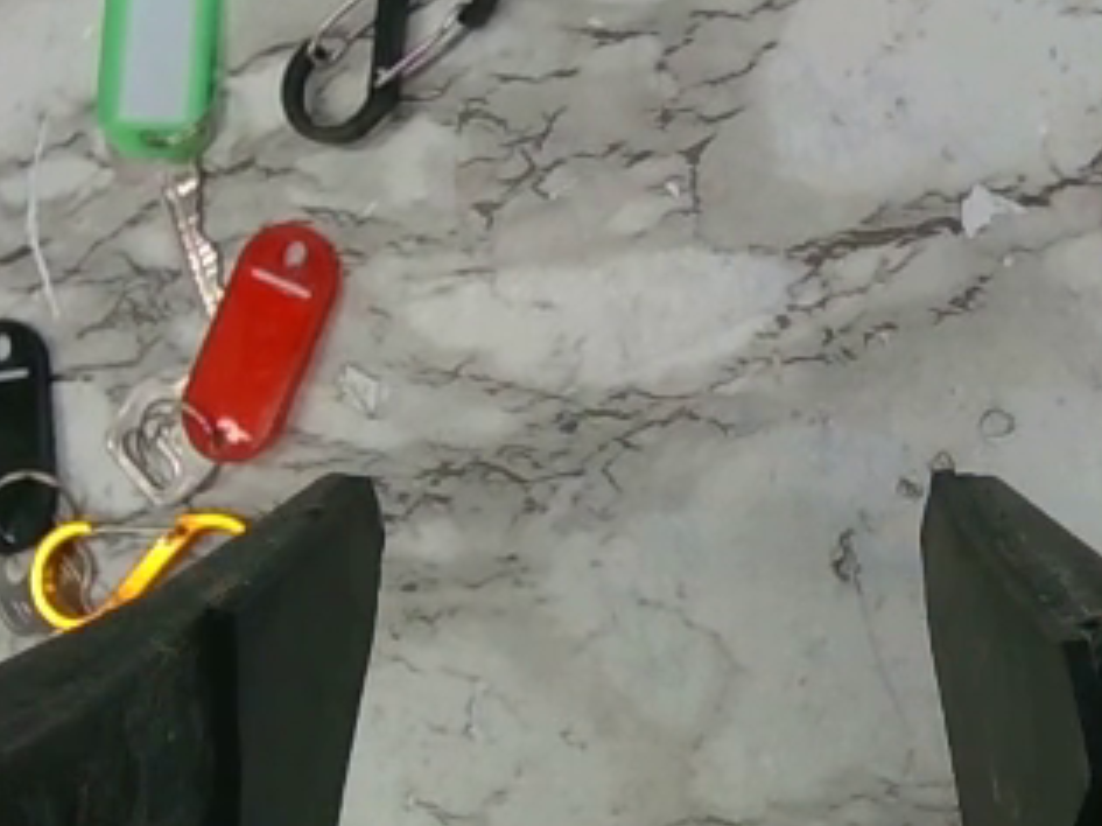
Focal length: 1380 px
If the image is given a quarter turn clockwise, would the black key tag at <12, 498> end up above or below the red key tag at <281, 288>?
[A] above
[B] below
A
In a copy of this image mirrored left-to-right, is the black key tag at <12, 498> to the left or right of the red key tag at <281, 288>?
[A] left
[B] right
B
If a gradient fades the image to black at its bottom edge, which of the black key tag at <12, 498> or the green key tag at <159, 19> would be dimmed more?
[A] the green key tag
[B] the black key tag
B
